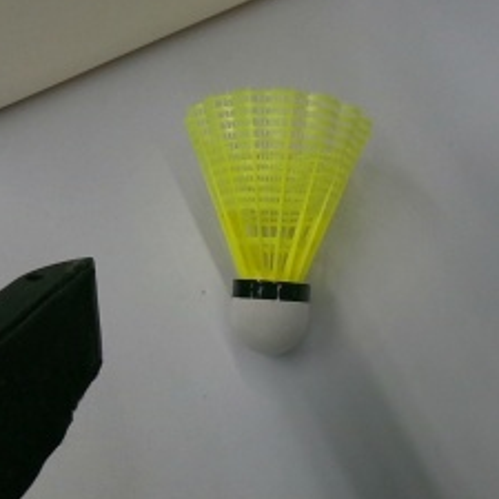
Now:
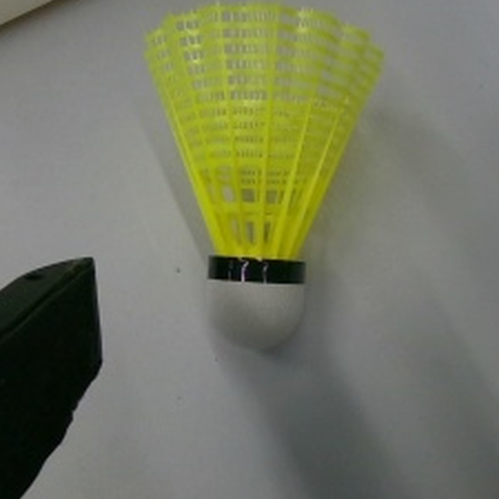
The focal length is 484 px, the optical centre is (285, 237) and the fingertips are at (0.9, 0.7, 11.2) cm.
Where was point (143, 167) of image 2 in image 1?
[173, 207]
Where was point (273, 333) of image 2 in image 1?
[285, 342]
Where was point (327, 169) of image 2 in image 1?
[328, 211]
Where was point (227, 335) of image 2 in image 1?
[246, 344]
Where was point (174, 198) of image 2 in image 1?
[199, 233]
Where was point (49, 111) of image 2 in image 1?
[93, 159]
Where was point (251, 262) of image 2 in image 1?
[268, 284]
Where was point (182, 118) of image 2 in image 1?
[216, 171]
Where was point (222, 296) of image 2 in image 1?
[244, 311]
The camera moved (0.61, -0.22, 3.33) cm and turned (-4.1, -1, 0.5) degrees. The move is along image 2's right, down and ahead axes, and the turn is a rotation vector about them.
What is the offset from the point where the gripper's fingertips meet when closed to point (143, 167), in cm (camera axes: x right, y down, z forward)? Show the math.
Same point in image 1: (173, 207)
Lens distortion: small
Without the rotation = (173, 207) rotated by (4.1, 1, -0.5) degrees = (181, 173)
Shift in x = 181 - 143 = 38 px
Pixels from centre = 181 - 285 = -104 px
Depth = (focal length · move right - pixels from centre · move ahead) / shift = (484 · 0.61 - (-104) · 3.33) / 38 = (295.24 - (-346.32)) / 38 = 641.56 / 38 = 16.9 cm
Right of the camera = (x - centre x) · depth / focal length = (143 - 285) · 16.9 / 484 = -5.0 cm
Down from the camera = (y - centre y) · depth / focal length = (167 - 237) · 16.9 / 484 = -2.4 cm
From the fingertips = (right, down, depth) - fingertips = (-5.0, -2.4, 16.9) - (0.9, 0.7, 11.2) = (-5.9, -3.1, 5.7) cm
Between the fingers? no
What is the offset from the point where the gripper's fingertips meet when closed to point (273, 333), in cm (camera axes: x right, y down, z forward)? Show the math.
Same point in image 1: (285, 342)
Lens distortion: small
Without the rotation = (285, 342) rotated by (4.1, 1, -0.5) degrees = (294, 306)
Shift in y = 306 - 333 = -27 px
Pixels from centre = 306 - 237 = 69 px
Depth = (focal length · move down - pixels from centre · move ahead) / shift = (484 · (-0.22) - 69 · 3.33) / (-27) = (-106.48 - 229.77) / (-27) = -336.25 / (-27) = 12.5 cm
Right of the camera = (x - centre x) · depth / focal length = (273 - 285) · 12.5 / 484 = -0.3 cm
Down from the camera = (y - centre y) · depth / focal length = (333 - 237) · 12.5 / 484 = 2.5 cm
From the fingertips = (right, down, depth) - fingertips = (-0.3, 2.5, 12.5) - (0.9, 0.7, 11.2) = (-1.2, 1.8, 1.3) cm
Between the fingers? no
